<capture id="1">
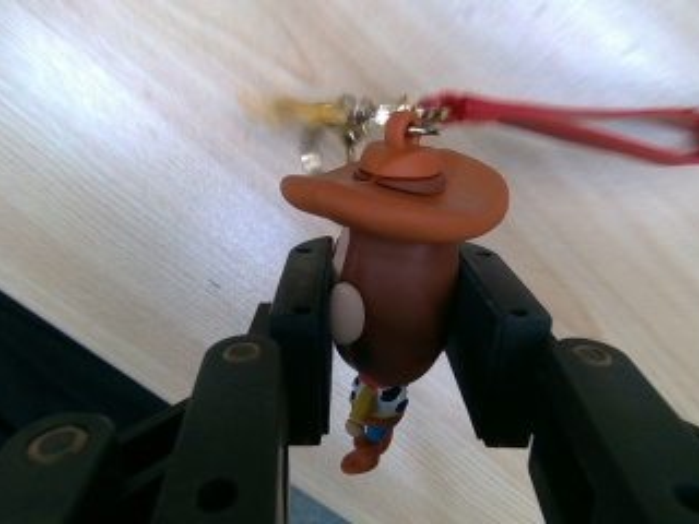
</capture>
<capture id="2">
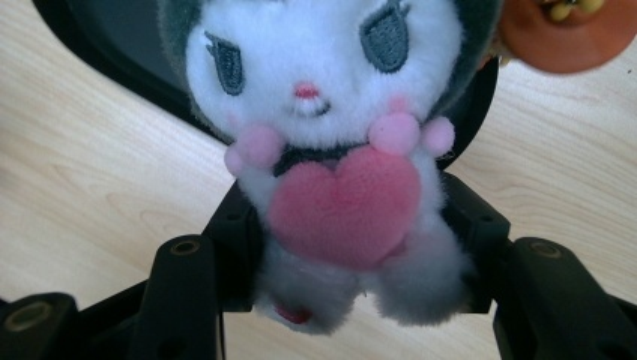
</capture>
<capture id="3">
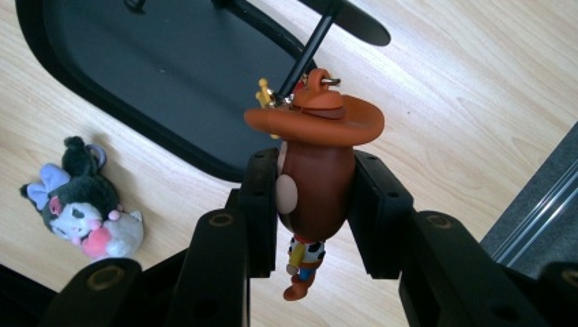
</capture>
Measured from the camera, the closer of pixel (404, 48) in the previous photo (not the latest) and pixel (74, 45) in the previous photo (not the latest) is pixel (404, 48) in the previous photo (not the latest).
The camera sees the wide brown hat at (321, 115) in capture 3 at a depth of nine centimetres.
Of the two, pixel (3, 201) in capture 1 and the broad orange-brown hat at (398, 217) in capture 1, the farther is pixel (3, 201) in capture 1.
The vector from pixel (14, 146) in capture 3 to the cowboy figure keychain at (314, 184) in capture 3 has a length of thirty-seven centimetres.
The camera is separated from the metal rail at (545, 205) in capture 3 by one hundred four centimetres.
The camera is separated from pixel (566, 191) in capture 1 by seventeen centimetres.
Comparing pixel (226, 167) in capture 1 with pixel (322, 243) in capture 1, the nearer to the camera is pixel (322, 243) in capture 1.
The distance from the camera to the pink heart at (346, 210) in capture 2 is six centimetres.
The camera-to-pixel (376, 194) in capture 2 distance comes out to six centimetres.
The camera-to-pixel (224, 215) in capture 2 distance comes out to seven centimetres.
